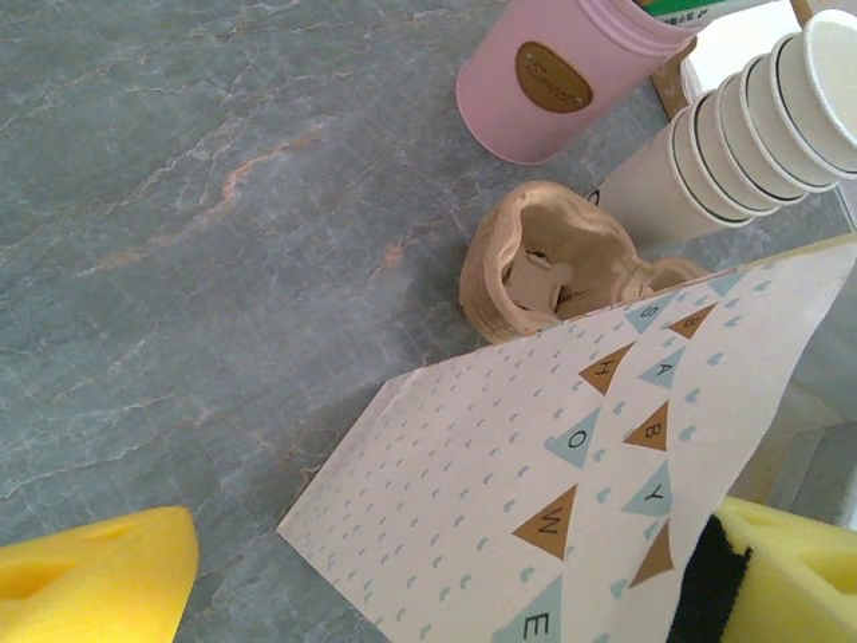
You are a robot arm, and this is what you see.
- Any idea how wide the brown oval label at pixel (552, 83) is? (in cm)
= 3.3
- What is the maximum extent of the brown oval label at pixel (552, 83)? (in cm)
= 5.6
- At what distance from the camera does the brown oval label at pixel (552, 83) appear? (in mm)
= 340
